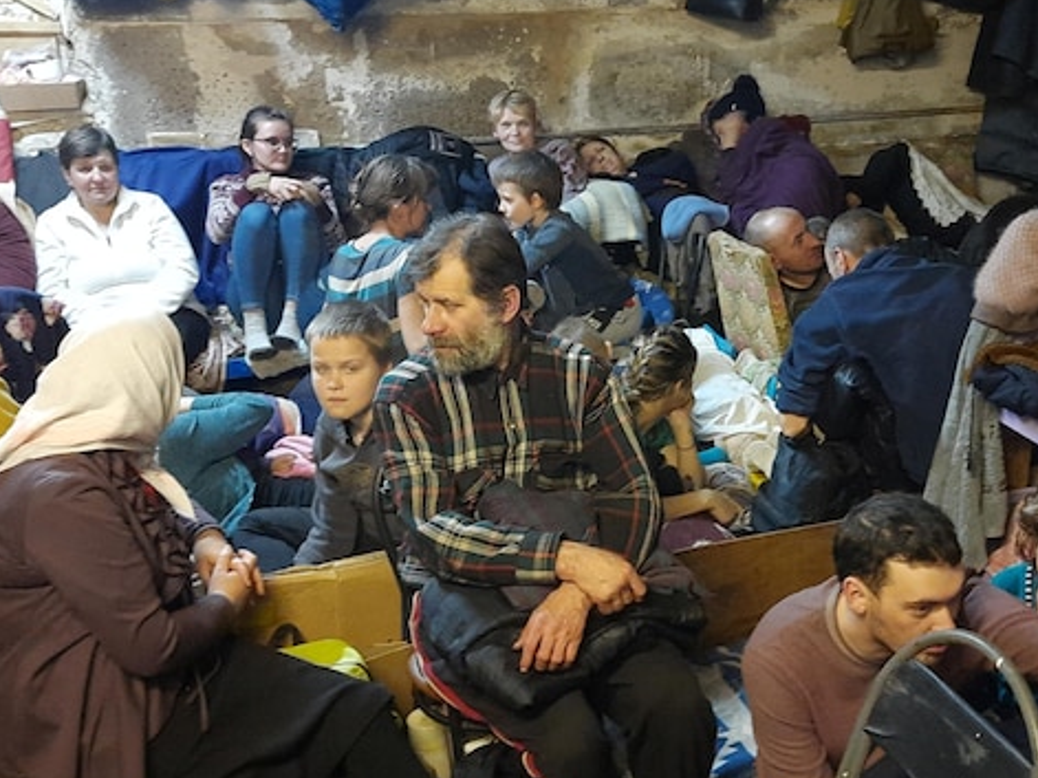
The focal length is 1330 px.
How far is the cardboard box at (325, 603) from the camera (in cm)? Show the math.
Opposite edges: (246, 625), (403, 596)
True size ≈ 35.9 cm
Size in pixels = √((403 - 246)² + (625 - 596)²) = 160 px
Distance from the camera = focal length × true size / size in pixels = 1330 × 35.9 / 160 = 298.4 cm
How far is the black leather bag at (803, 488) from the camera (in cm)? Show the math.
Opposite edges: (758, 491), (871, 491)
True size ≈ 31.8 cm
Size in pixels = 871 - 758 = 113 px
Distance from the camera = focal length × true size / size in pixels = 1330 × 31.8 / 113 = 374.3 cm
